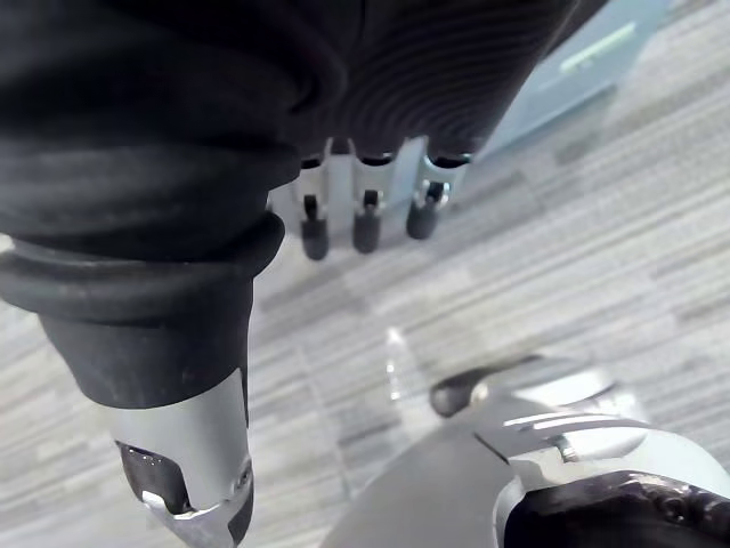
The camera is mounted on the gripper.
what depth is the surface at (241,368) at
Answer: Roughly 72 millimeters.
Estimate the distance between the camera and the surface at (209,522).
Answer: Close to 78 millimeters.
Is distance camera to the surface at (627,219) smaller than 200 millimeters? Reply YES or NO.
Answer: NO
